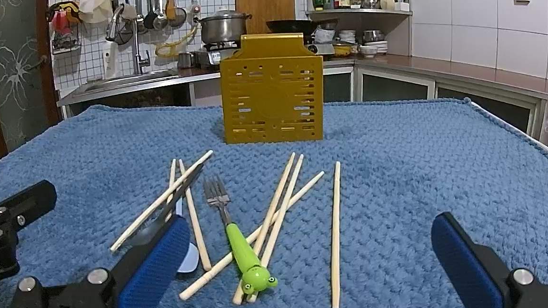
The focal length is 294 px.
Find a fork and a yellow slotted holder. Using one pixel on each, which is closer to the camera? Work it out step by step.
Fork: at (232, 228), depth ≈ 23.2 cm
Yellow slotted holder: at (272, 95), depth ≈ 42.9 cm
Comparison: 23.2 < 42.9
Closer: fork
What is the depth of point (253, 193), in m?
0.312
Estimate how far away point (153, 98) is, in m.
1.192
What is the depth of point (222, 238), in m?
0.238
